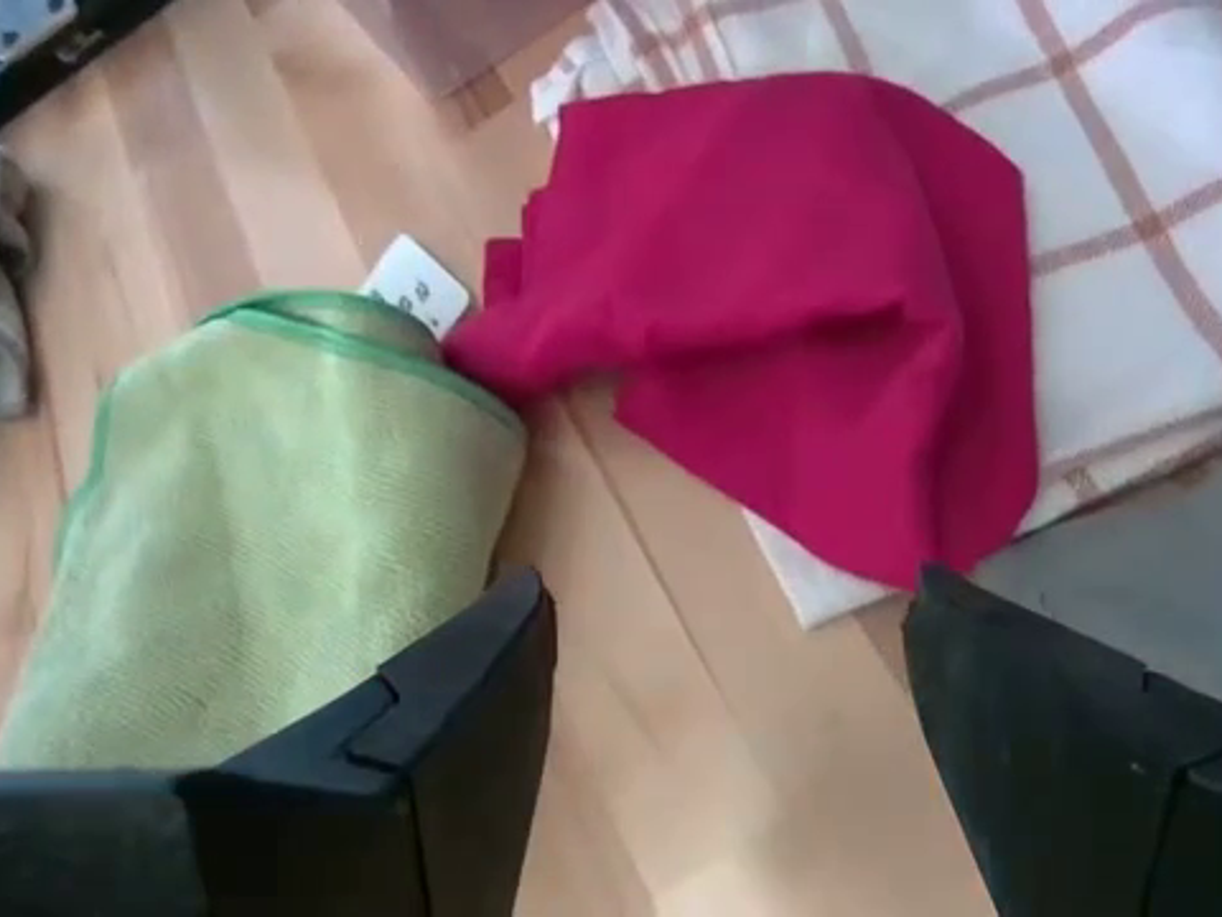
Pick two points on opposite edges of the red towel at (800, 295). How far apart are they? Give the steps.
Real size ≈ 13.2 cm
Edge pixels: (705, 480), (906, 91)
Size in the image = √((906 - 705)² + (480 - 91)²) = 438 px
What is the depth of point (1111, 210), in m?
0.23
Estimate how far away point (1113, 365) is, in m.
0.22
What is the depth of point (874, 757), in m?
0.22
